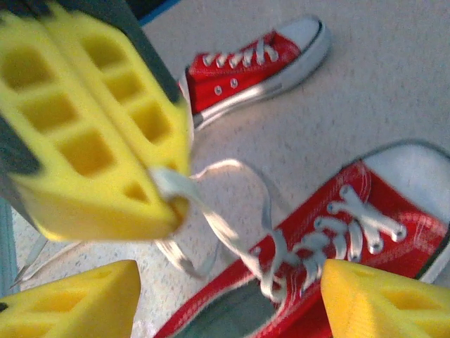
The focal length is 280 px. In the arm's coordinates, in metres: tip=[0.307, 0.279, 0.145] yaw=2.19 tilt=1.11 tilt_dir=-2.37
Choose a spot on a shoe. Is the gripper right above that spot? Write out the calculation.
Shoe: pixel (380, 215)
Where the gripper would land: (269, 311)
Error right in the image ~ 0.077 m
Error up in the image ~ 0.056 m
Image right, in the arm's axes = (cos(yaw), sin(yaw)) = (cos(2.19), sin(2.19)) = (-0.580, 0.814)
Image up, in the arm's axes = (-sin(yaw), cos(yaw)) = (-0.814, -0.580)
Move = error right * image right + error up * image up = 0.077 * (-0.580, 0.814) + 0.056 * (-0.814, -0.580) = (-0.090, 0.030) m
Goal = tip + move = (0.307, 0.279) + (-0.090, 0.030) = (0.217, 0.309) m
Distance to move = sqrt((-0.090)**2 + 0.030**2) = 0.095 m
Lined up (within 0.02 m)? 0.095 >= 0.02, so no
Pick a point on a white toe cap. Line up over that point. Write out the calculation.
White toe cap: pixel (300, 31)
Where the gripper would land: (269, 311)
Error right in the image ~ 0.062 m
Error up in the image ~ 0.283 m
Image right, in the arm's axes = (cos(yaw), sin(yaw)) = (cos(2.19), sin(2.19)) = (-0.580, 0.814)
Image up, in the arm's axes = (-sin(yaw), cos(yaw)) = (-0.814, -0.580)
Move = error right * image right + error up * image up = 0.062 * (-0.580, 0.814) + 0.283 * (-0.814, -0.580) = (-0.266, -0.114) m
Goal = tip + move = (0.307, 0.279) + (-0.266, -0.114) = (0.041, 0.165) m
Distance to move = sqrt((-0.266)**2 + (-0.114)**2) = 0.289 m
Already lined up (within 0.02 m)? 0.289 >= 0.02, so no
